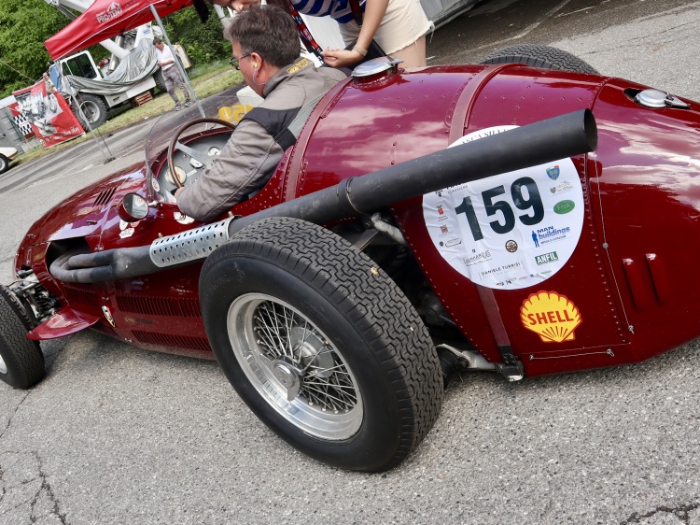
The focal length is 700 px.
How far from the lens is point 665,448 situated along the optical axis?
77.0 inches

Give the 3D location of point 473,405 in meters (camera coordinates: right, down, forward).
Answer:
(0.43, 0.50, 2.47)

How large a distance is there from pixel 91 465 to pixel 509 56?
2538 millimetres

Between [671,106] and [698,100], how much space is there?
273 cm

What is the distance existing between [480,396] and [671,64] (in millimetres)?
4058

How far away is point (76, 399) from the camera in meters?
3.71

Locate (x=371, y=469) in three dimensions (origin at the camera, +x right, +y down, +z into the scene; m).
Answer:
(0.07, 0.66, 2.28)

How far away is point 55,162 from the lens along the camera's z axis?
16.5 m

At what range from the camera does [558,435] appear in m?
2.17

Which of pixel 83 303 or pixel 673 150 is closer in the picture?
pixel 673 150

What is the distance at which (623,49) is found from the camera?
6.39 metres

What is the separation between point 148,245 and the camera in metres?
3.00

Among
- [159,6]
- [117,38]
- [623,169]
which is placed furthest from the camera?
[117,38]

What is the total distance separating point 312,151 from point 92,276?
1.36 m

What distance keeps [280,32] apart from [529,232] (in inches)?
49.9

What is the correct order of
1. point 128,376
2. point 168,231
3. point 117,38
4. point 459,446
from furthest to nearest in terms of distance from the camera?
point 117,38
point 128,376
point 168,231
point 459,446

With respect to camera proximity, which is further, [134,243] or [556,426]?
[134,243]

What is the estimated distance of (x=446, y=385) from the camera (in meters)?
2.60

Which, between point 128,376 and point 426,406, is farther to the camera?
point 128,376

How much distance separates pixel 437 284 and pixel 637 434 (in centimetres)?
73

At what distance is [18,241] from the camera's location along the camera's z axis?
7.83 m

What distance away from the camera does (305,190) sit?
248cm

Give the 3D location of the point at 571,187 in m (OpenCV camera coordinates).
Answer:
(0.62, -0.21, 1.97)
